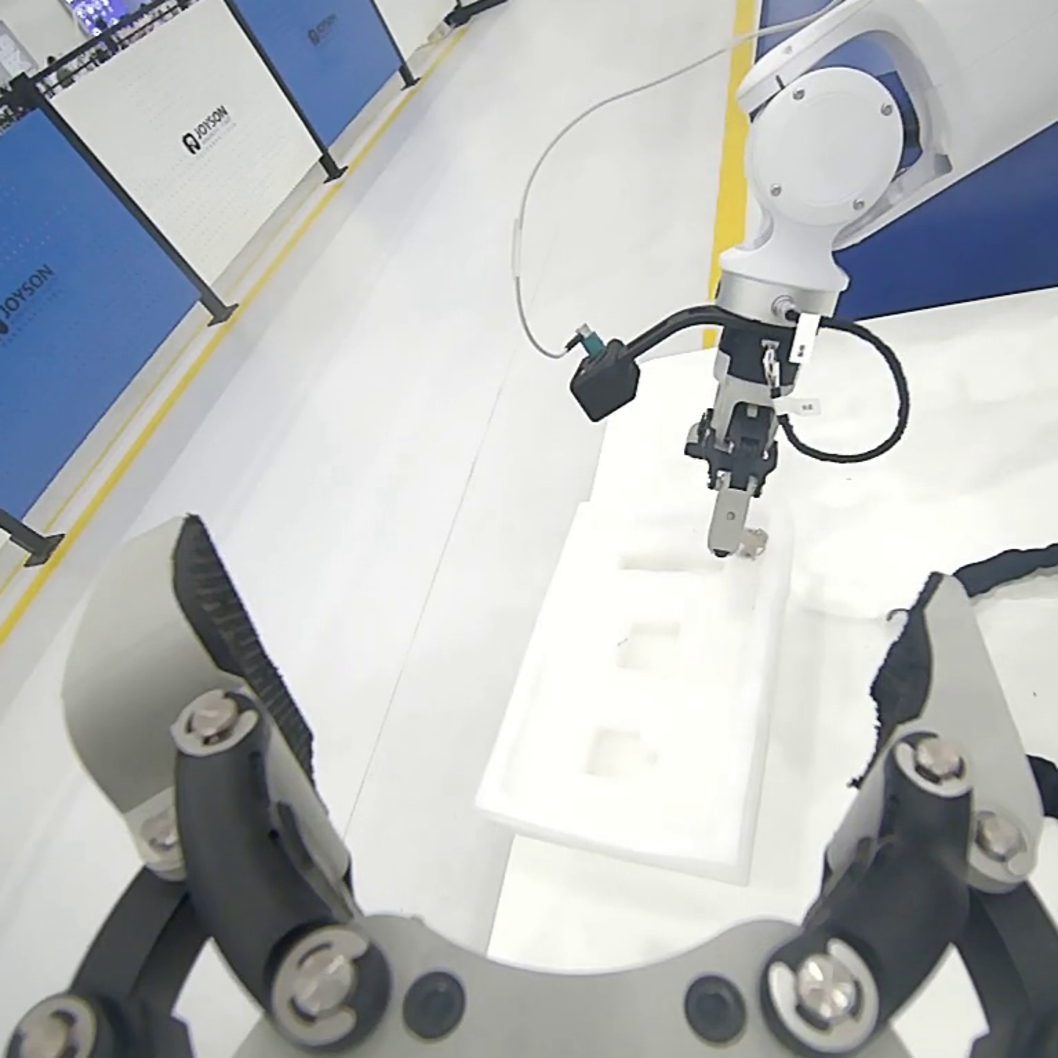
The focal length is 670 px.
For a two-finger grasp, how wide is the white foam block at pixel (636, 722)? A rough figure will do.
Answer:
about 203 mm
